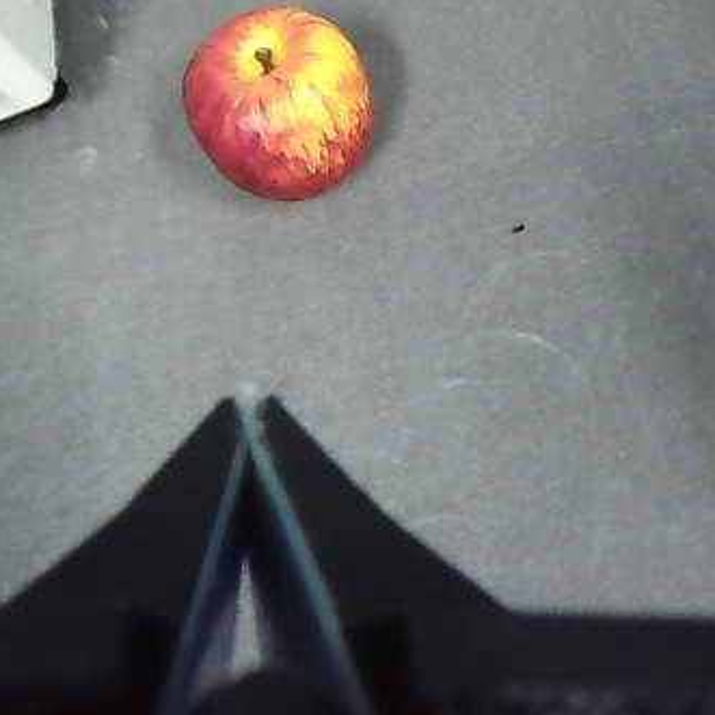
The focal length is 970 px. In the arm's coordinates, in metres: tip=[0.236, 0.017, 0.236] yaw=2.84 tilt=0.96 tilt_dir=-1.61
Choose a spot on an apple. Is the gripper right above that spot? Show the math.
Apple: at (275, 85)
Spot straight below the gripper: (484, 651)
Error right in the picture: about -0.046 m
Error up in the picture: about 0.189 m
Picture right, in the arm's axes = (cos(yaw), sin(yaw)) = (cos(2.84), sin(2.84)) = (-0.955, 0.297)
Picture up, in the arm's axes = (-sin(yaw), cos(yaw)) = (-0.297, -0.955)
Move = error right * picture right + error up * picture up = -0.046 * (-0.955, 0.297) + 0.189 * (-0.297, -0.955) = (-0.012, -0.194) m
New position = tip + move = (0.236, 0.017) + (-0.012, -0.194) = (0.224, -0.177) m
Length of the move = sqrt((-0.012)^2 + (-0.194)^2) = 0.194 m
Lined up (within 0.02 m)? 0.194 >= 0.02, so no
